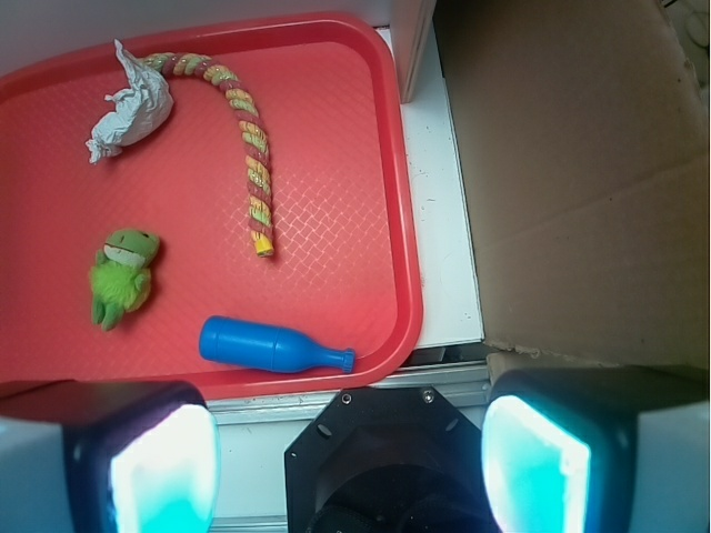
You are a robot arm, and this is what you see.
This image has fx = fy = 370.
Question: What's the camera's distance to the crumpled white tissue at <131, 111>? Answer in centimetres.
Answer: From where the picture was taken, the crumpled white tissue at <131, 111> is about 26.9 centimetres away.

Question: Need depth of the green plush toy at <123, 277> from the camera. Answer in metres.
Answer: The estimated depth of the green plush toy at <123, 277> from the camera is 0.260 metres.

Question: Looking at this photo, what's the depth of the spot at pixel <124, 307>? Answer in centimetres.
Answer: Seen from the camera, the spot at pixel <124, 307> lies at a depth of 26.3 centimetres.

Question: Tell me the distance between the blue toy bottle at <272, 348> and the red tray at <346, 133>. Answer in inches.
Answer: From the blue toy bottle at <272, 348> to the red tray at <346, 133> it is 7.0 inches.

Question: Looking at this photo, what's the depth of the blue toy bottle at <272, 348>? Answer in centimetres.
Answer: Relative to the camera, the blue toy bottle at <272, 348> sits at a depth of 26.0 centimetres.

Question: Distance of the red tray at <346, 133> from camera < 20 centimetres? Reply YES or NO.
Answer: NO.

